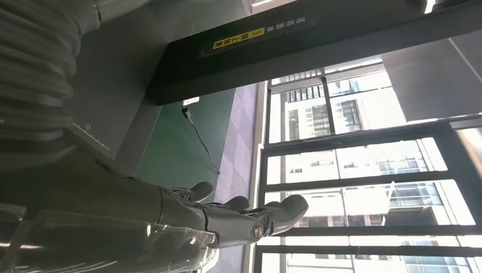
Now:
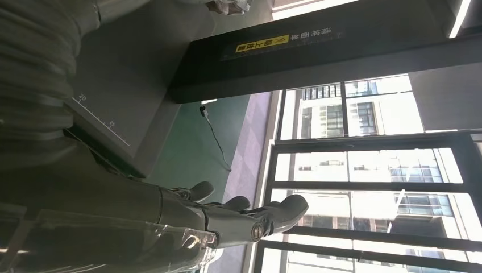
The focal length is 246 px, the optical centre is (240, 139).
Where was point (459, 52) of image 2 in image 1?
[429, 28]
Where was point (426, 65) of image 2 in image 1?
[400, 44]
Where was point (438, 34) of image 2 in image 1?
[408, 13]
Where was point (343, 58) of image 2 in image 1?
[319, 44]
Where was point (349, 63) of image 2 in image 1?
[326, 48]
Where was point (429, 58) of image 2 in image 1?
[402, 37]
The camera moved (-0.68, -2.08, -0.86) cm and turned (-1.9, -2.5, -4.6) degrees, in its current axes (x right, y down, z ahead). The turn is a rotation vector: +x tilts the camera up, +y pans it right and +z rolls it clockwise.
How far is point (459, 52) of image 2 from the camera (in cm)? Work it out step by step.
In image 1: (429, 28)
Lens distortion: small
Without the rotation = (429, 28) rotated by (1.9, 2.5, 4.6) degrees = (459, 31)
Shift in y = 31 - 52 = -21 px
Pixels from centre = 31 - 139 = -108 px
Depth = (focal length · move down - pixels from centre · move ahead) / shift = (246 · (-2.08) - (-108) · (-0.86)) / (-21) = (-511.68 - 92.88) / (-21) = -604.56 / (-21) = 28.8 cm
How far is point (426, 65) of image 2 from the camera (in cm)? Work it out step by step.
In image 1: (400, 44)
Lens distortion: small
Without the rotation = (400, 44) rotated by (1.9, 2.5, 4.6) degrees = (426, 46)
Shift in y = 46 - 65 = -19 px
Pixels from centre = 46 - 139 = -93 px
Depth = (focal length · move down - pixels from centre · move ahead) / shift = (246 · (-2.08) - (-93) · (-0.86)) / (-19) = (-511.68 - 79.98) / (-19) = -591.66 / (-19) = 31.1 cm
